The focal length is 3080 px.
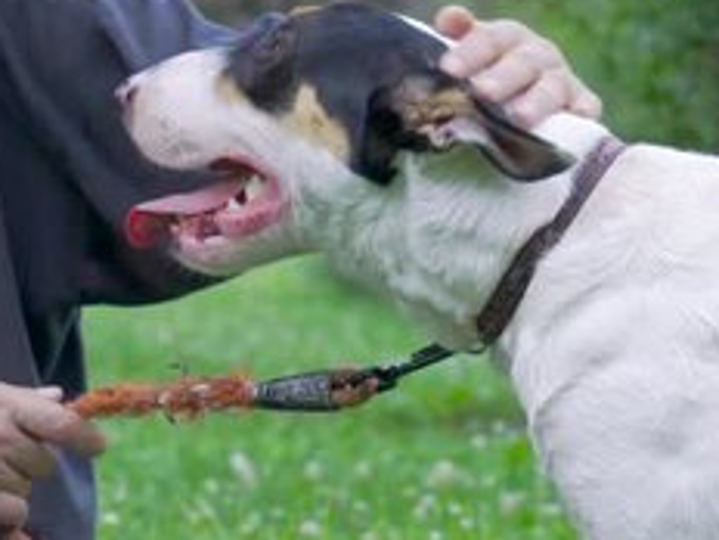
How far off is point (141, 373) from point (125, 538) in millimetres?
3460

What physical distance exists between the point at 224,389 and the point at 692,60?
17.4ft

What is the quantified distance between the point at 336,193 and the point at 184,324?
8.49m

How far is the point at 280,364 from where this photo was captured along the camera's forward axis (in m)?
10.5

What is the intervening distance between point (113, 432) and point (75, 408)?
15.8 feet

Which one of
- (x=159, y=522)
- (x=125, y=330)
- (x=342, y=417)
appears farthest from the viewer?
(x=125, y=330)

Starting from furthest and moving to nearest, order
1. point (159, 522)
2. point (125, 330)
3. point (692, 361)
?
point (125, 330)
point (159, 522)
point (692, 361)

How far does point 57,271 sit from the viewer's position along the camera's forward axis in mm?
4227

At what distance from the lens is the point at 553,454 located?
3789 millimetres

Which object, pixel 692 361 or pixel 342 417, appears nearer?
pixel 692 361

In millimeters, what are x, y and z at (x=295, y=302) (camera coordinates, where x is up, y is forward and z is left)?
(-147, 13888, 287)

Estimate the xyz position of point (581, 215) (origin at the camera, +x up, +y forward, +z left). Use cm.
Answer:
(7, 382, -27)

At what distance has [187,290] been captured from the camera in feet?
13.9

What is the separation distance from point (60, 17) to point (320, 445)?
4275 millimetres

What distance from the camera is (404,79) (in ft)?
12.5

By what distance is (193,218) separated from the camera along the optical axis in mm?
3998

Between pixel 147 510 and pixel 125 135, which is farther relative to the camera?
pixel 147 510

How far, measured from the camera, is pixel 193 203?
403 cm

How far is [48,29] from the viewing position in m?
4.21

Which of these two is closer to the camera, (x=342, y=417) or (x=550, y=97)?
(x=550, y=97)

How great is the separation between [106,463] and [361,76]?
4.24 metres

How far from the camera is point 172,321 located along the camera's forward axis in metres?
12.5

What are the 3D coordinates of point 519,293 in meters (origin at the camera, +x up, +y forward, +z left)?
(-0.03, 3.84, -0.20)
